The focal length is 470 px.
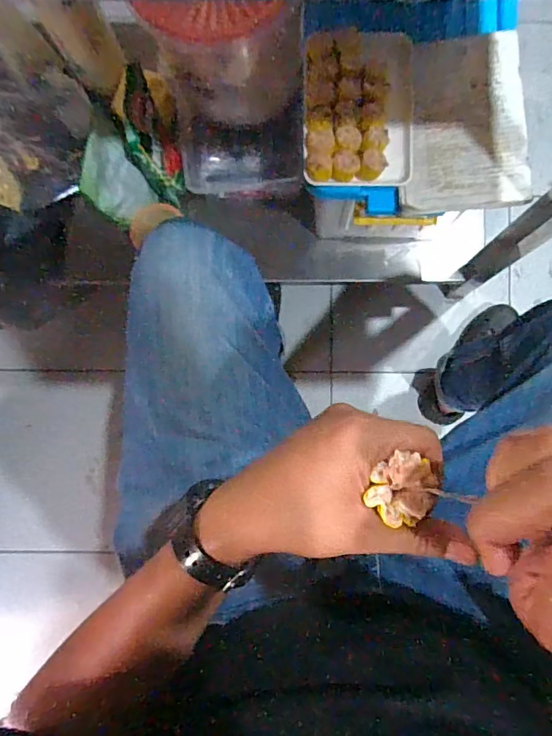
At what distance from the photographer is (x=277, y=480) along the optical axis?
263 mm

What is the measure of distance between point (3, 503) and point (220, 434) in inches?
34.69

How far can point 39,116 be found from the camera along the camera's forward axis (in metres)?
0.851

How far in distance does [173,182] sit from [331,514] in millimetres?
798

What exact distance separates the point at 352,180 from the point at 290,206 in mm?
276

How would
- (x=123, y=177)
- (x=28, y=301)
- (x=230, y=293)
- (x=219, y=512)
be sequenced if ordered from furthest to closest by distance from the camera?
(x=28, y=301) → (x=123, y=177) → (x=230, y=293) → (x=219, y=512)

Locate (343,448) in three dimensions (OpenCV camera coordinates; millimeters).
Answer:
(36, 43, 246)

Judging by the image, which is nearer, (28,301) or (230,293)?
(230,293)

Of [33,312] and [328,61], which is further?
[33,312]

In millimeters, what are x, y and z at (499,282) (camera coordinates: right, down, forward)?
(499, -189, 1034)

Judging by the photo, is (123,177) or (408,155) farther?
(123,177)

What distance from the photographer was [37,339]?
1.068m

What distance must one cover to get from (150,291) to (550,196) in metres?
0.550

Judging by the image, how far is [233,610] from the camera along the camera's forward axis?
377 mm

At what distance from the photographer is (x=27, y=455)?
1.086 meters

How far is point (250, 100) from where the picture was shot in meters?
0.849

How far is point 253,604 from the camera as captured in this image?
382mm

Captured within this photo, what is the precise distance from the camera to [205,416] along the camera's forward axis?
434mm

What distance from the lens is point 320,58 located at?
656mm

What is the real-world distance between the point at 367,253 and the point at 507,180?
333 mm

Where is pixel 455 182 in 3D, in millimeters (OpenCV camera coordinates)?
(247, -253, 653)

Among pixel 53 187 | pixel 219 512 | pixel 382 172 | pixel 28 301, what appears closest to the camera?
pixel 219 512

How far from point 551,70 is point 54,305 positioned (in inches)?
48.01
